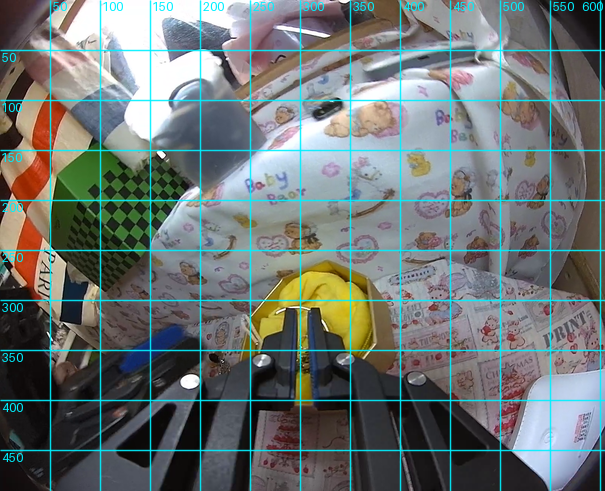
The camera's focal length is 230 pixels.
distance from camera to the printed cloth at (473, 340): 0.124 m
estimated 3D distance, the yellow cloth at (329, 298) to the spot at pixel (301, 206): 0.080 m
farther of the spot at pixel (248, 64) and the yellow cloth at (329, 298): the spot at pixel (248, 64)
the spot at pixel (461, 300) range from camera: 0.149 m
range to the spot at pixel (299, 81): 0.184 m
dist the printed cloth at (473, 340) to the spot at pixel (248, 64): 0.390 m
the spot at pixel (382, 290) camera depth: 0.197 m
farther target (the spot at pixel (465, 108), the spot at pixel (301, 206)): the spot at pixel (301, 206)
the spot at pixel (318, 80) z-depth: 0.179 m
